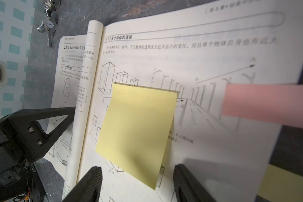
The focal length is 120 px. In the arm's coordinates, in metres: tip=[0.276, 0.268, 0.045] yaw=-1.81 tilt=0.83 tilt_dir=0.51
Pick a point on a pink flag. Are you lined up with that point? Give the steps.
Pink flag: pixel (268, 103)
Spot straight below the gripper: (151, 168)
Offset right in the image ≈ 0.080 m
Offset up in the image ≈ 0.049 m
Image right, in the arm's axes = (cos(yaw), sin(yaw)) = (cos(-1.81), sin(-1.81)) = (-0.237, -0.972)
Image up, in the arm's axes = (-sin(yaw), cos(yaw)) = (0.972, -0.237)
Move = offset right × image right + offset up × image up = 0.080 × (-0.237, -0.972) + 0.049 × (0.972, -0.237) = (0.029, -0.089) m
Goal = tip + move = (0.276, 0.268) + (0.029, -0.089) = (0.305, 0.179) m
Distance to move = √(0.029² + (-0.089)²) = 0.094 m
Lined up (within 0.02 m)? 0.094 ≥ 0.02, so no
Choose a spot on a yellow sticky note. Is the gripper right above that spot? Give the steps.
Yellow sticky note: pixel (137, 128)
Spot straight below the gripper: (151, 168)
Offset right in the image ≈ -0.015 m
Offset up in the image ≈ 0.032 m
Image right, in the arm's axes = (cos(yaw), sin(yaw)) = (cos(-1.81), sin(-1.81)) = (-0.237, -0.972)
Image up, in the arm's axes = (-sin(yaw), cos(yaw)) = (0.972, -0.237)
Move = offset right × image right + offset up × image up = -0.015 × (-0.237, -0.972) + 0.032 × (0.972, -0.237) = (0.035, 0.007) m
Goal = tip + move = (0.276, 0.268) + (0.035, 0.007) = (0.311, 0.275) m
Distance to move = √(0.035² + 0.007²) = 0.036 m
Lined up (within 0.02 m)? 0.036 ≥ 0.02, so no
